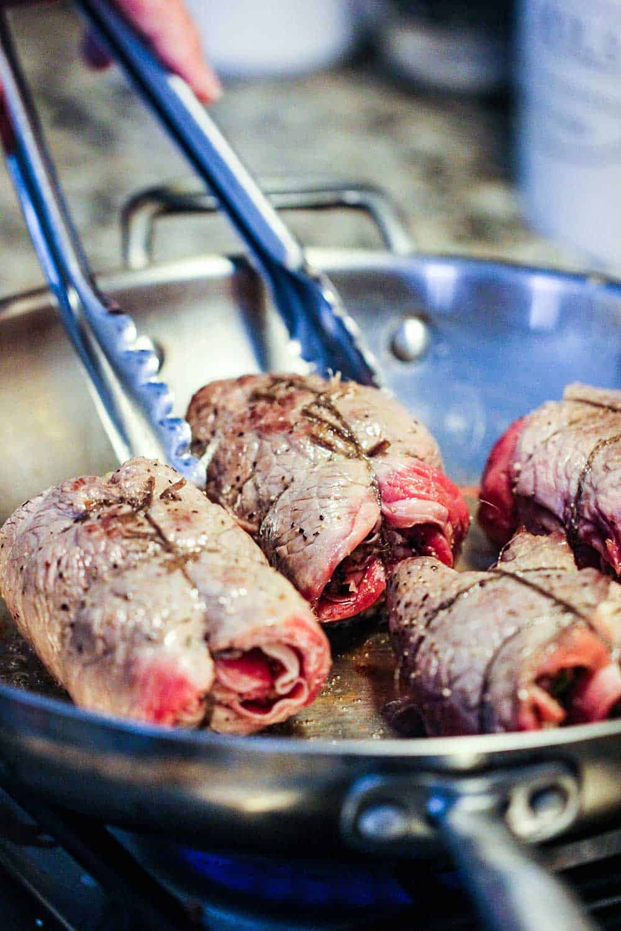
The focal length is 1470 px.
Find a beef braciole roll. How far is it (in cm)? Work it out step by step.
Pixel: (326, 481)
Edges: (199, 392), (449, 562)
Size in pixels = sqrt((449 - 199)^2 + (562 - 392)^2) = 302 px
Actual size ≈ 10.0 cm
Depth = focal length * actual size / size in pixels = 1470 * 10.0 / 302 = 48.7 cm
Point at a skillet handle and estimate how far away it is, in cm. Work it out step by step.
Pixel: (275, 192)
Edges: (121, 214), (395, 206)
Size in pixels = sqrt((395 - 121)^2 + (214 - 206)^2) = 274 px
Actual size ≈ 11.5 cm
Depth = focal length * actual size / size in pixels = 1470 * 11.5 / 274 = 61.7 cm
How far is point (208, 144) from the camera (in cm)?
56.6
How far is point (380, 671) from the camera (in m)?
0.486
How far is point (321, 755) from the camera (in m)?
0.364
